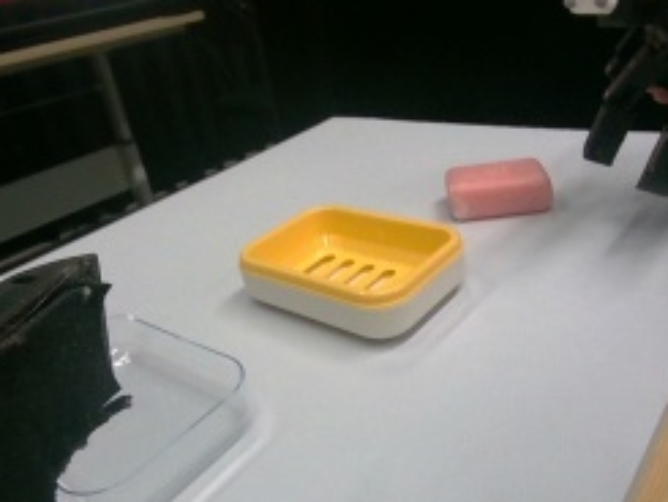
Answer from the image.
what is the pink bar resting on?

the white table top

What is the depth value of the yellow soap dish at pixel (353, 266), in cm? A rough figure will do.

It's roughly 40 centimeters from the lens.

Give the depth of the pink soap bar at pixel (497, 186) relative to the camera. Answer in cm. A rough figure will do.

The pink soap bar at pixel (497, 186) sits about 44 centimeters away.

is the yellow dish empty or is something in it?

it's empty

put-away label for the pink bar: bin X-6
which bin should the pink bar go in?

the pink bar should go in bin X-6.

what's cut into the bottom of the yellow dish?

a row of slots

